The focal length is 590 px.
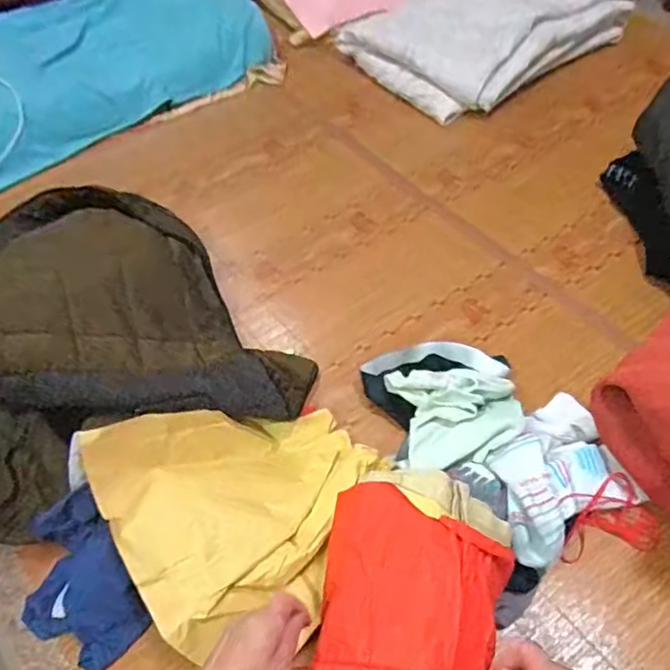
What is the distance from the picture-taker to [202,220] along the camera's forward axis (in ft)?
3.685

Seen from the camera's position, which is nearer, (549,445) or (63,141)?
(549,445)

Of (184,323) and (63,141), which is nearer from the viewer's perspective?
(184,323)

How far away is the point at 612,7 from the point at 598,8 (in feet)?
0.148

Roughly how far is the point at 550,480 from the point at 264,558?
337 millimetres

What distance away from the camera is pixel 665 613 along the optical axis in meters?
0.579

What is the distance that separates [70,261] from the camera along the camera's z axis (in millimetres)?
894

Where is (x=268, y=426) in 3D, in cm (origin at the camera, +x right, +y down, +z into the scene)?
(-8.5, 12.6, 77.9)

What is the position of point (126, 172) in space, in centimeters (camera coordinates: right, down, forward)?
(-37.2, -27.5, 121.9)

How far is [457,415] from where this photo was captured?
0.687 metres

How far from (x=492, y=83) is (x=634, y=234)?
17.69 inches

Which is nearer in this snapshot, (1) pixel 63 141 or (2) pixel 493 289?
(2) pixel 493 289

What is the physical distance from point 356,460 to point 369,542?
0.540 feet

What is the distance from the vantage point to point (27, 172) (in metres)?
1.267

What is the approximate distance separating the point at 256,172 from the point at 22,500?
0.745 metres

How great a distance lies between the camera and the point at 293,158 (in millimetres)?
1249

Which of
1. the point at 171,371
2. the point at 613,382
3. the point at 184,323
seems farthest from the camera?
the point at 184,323

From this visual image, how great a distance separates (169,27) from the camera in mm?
1433

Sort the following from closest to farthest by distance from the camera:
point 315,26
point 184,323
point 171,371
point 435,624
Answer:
point 435,624 → point 171,371 → point 184,323 → point 315,26

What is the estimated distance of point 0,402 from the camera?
0.736 m

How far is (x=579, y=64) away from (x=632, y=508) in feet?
3.277

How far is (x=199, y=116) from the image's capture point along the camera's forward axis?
4.537ft

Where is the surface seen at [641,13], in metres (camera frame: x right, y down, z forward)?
(0.654, -0.655, 1.360)
